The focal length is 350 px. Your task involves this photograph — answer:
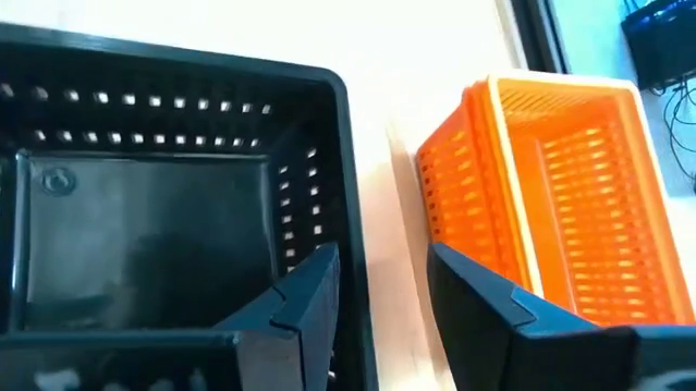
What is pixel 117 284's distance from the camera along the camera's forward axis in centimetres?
13.5

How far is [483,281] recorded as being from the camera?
7.7 cm

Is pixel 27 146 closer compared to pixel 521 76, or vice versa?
pixel 27 146

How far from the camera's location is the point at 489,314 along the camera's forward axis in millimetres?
68

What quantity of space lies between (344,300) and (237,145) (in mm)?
82

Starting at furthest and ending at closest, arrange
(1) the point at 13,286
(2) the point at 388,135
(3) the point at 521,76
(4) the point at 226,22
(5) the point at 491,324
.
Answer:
1. (2) the point at 388,135
2. (4) the point at 226,22
3. (3) the point at 521,76
4. (1) the point at 13,286
5. (5) the point at 491,324

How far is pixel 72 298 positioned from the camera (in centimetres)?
12.9

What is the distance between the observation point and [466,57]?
24.9cm

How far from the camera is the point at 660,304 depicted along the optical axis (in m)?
0.18

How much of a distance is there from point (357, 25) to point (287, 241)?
0.453 ft

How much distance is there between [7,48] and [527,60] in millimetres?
303

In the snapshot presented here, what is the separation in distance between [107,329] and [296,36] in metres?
0.16

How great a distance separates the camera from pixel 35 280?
4.96 inches

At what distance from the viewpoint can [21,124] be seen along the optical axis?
0.12 metres

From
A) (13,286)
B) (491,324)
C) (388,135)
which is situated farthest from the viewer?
(388,135)

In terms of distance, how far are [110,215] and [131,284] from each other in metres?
0.03

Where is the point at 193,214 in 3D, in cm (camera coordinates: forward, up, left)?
(15.1, -0.8, 6.6)

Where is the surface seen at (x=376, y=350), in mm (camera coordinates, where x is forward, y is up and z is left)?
(178, -78, -14)

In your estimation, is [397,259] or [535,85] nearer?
[535,85]

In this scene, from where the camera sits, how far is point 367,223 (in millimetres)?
189

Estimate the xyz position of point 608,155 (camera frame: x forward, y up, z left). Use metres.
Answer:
(0.201, 0.023, -0.151)

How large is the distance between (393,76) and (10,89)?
17.4 cm

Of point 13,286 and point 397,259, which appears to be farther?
point 397,259
